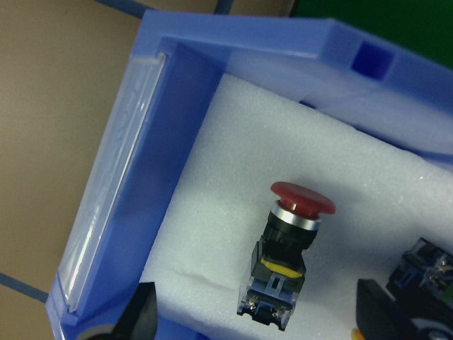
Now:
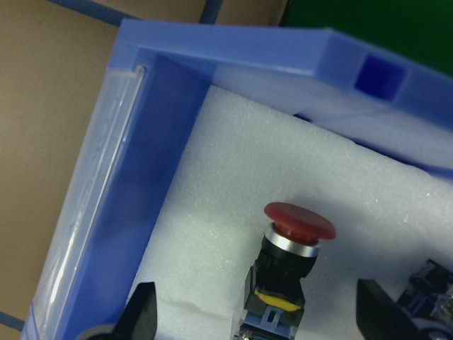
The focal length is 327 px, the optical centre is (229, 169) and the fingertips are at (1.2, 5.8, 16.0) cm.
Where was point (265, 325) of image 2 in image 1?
[269, 291]
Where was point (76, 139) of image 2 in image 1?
[97, 122]
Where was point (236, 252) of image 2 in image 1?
[243, 228]
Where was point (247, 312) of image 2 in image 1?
[254, 278]
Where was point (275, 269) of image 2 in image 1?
[279, 240]
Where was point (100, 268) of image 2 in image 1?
[121, 239]
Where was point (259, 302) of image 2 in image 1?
[265, 269]
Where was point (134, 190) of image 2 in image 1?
[153, 170]
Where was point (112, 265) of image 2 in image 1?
[132, 237]
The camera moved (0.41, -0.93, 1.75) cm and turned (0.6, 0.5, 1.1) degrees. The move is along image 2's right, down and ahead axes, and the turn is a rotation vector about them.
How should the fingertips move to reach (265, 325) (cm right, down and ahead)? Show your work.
In image 1: (269, 291)
Lens distortion: small
With the camera's turn undone = (269, 291) rotated by (-0.6, -0.5, -1.1) degrees = (269, 294)
Parallax in y = 294 - 325 = -31 px
Pixels from centre = 294 - 169 = 125 px
Depth = (focal length * move down - pixels from centre * move ahead) / parallax = (327 * (-0.93) - 125 * 1.75) / (-31) = (-304.11 - 218.75) / (-31) = -522.86 / (-31) = 16.9 cm
Right of the camera = (x - centre x) * depth / focal length = (265 - 229) * 16.9 / 327 = 1.9 cm
Down from the camera = (y - centre y) * depth / focal length = (325 - 169) * 16.9 / 327 = 8.1 cm
Offset = (right, down, depth) - fingertips = (1.9, 8.1, 16.9) - (1.2, 5.8, 16.0) = (0.7, 2.3, 0.9) cm
Would the fingertips close on that exact spot? no
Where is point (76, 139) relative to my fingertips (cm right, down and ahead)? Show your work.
In image 1: (97, 122)
Lens distortion: small
With the camera's turn undone = (97, 122) rotated by (-0.6, -0.5, -1.1) degrees = (93, 128)
Parallax in x = 93 - 76 = 17 px
Pixels from centre = 93 - 229 = -136 px
Depth = (focal length * move right - pixels from centre * move ahead) / parallax = (327 * 0.41 - (-136) * 1.75) / 17 = (134.07 - (-238)) / 17 = 372.07 / 17 = 21.9 cm
Right of the camera = (x - centre x) * depth / focal length = (76 - 229) * 21.9 / 327 = -10.2 cm
Down from the camera = (y - centre y) * depth / focal length = (139 - 169) * 21.9 / 327 = -2.0 cm
Offset = (right, down, depth) - fingertips = (-10.2, -2.0, 21.9) - (1.2, 5.8, 16.0) = (-11.4, -7.8, 5.9) cm
Would the fingertips close on that exact spot? no
